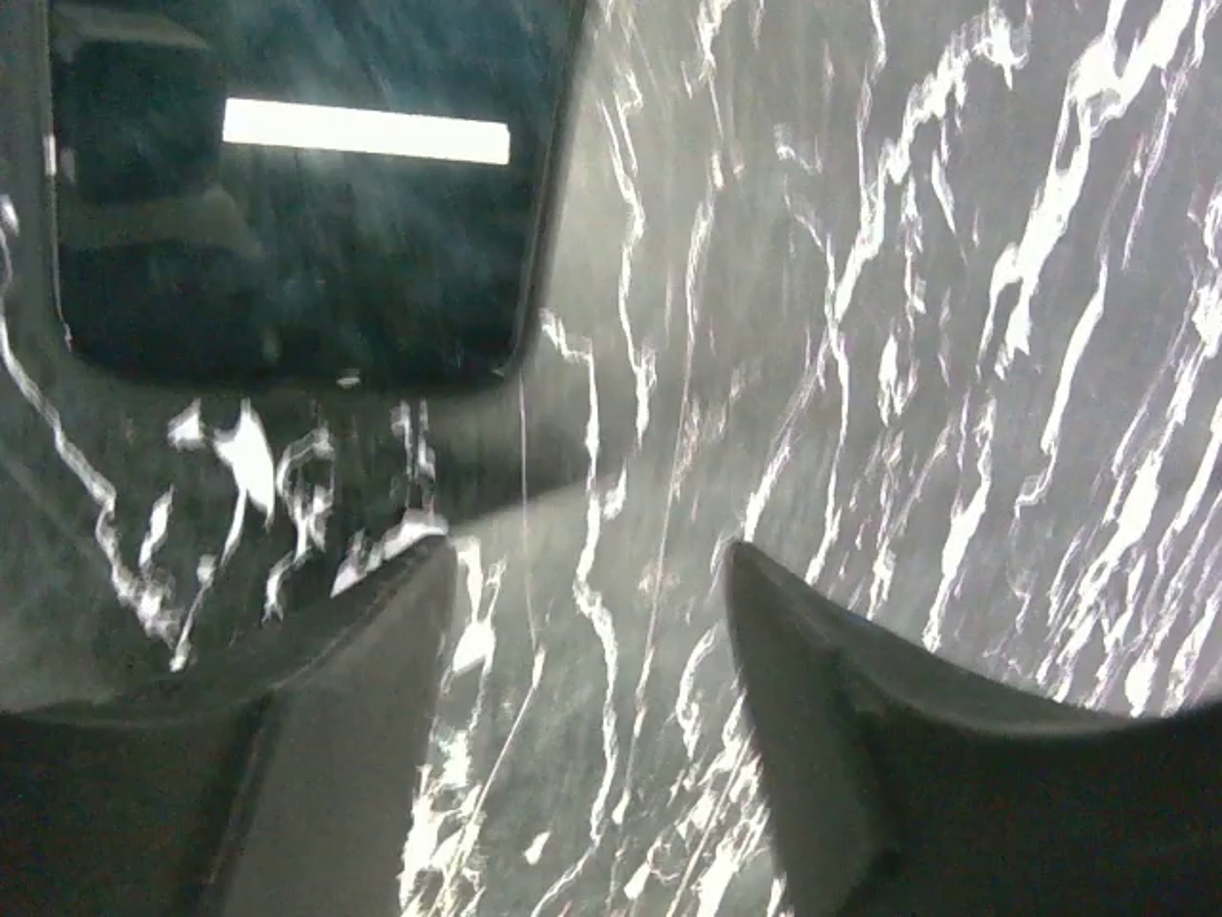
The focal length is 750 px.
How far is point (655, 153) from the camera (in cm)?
14.5
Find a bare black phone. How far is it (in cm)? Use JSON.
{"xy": [287, 191], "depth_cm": 11.7}
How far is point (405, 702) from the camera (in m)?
0.125
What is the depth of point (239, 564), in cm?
13.4
